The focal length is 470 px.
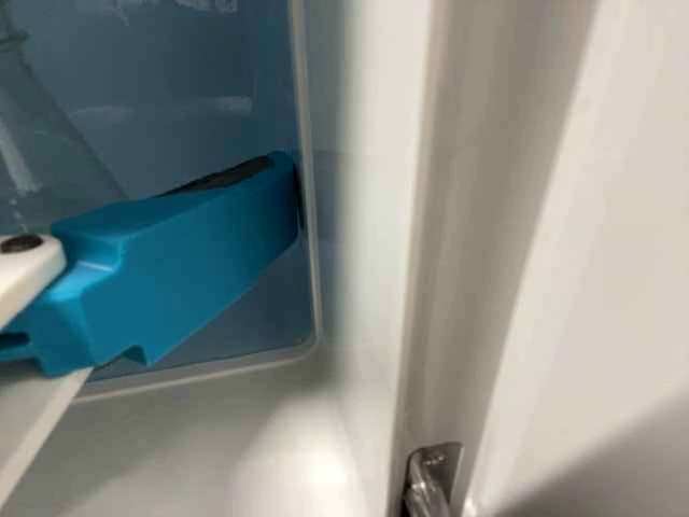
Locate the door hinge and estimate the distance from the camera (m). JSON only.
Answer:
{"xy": [431, 478], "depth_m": 0.101}

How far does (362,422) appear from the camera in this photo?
12.1cm

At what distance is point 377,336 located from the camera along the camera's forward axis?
9.4cm

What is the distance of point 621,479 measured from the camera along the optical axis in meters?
0.060

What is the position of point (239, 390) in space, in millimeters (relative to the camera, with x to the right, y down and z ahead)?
(-36, 47, 169)

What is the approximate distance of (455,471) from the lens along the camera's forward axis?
3.79 inches

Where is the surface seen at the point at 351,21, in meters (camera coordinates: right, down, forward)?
(0.002, -0.039, 0.077)

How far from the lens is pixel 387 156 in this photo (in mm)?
71

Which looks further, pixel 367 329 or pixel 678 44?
pixel 367 329

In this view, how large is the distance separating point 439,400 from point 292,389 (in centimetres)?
9.2

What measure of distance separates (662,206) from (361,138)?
49mm

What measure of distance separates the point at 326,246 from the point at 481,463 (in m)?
0.069

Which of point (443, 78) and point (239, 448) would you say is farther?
point (239, 448)

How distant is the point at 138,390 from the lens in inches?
6.64

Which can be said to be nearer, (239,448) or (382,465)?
(382,465)

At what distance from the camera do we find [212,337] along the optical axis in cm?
18.7

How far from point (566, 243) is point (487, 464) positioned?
4.9 centimetres

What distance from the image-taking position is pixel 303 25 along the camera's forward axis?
0.114 metres
